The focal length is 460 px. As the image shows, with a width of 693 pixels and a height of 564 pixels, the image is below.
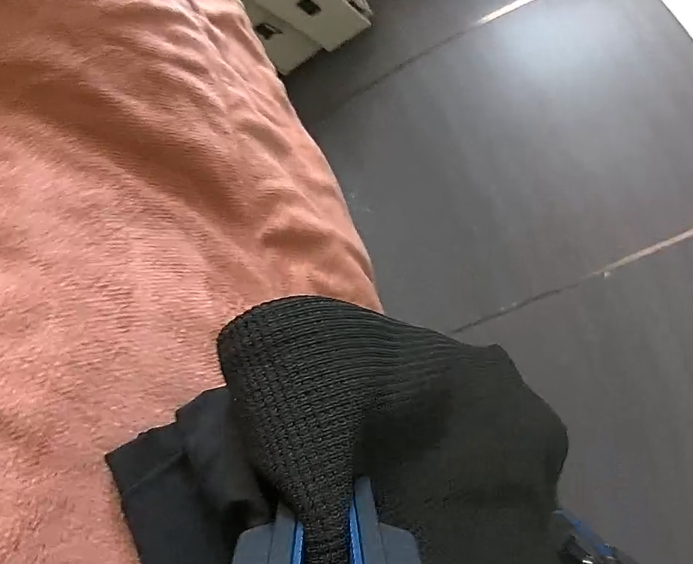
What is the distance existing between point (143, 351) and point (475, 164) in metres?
1.039

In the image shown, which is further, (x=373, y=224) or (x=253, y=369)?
(x=373, y=224)

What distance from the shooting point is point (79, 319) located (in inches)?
5.16

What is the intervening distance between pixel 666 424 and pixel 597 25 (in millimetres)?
958

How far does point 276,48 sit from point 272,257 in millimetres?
1122

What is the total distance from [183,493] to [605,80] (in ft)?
3.844

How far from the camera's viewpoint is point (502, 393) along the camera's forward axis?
193 millimetres

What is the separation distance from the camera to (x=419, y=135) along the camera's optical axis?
1133mm

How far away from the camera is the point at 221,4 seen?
12.96 inches

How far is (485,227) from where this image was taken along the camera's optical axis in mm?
1046

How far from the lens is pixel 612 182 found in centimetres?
90.1

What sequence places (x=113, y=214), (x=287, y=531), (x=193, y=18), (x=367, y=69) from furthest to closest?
(x=367, y=69) → (x=193, y=18) → (x=113, y=214) → (x=287, y=531)

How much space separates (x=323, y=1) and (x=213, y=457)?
3.828 ft

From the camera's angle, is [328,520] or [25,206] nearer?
[328,520]

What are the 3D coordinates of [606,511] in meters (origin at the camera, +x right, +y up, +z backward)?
(0.620, -0.498, -0.853)

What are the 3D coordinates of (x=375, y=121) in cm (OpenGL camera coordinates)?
(8.0, 43.6, -119.3)

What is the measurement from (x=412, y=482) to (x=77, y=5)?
0.764 feet

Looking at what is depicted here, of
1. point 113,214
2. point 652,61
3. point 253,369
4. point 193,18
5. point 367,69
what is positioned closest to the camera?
point 253,369

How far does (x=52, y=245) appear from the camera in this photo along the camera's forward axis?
13.3 centimetres

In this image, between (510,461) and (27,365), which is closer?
(27,365)

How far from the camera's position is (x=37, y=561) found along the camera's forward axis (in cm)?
8.3

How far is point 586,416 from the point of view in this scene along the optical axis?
0.905 meters

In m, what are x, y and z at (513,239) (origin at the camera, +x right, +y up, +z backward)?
(0.381, 0.108, -1.014)
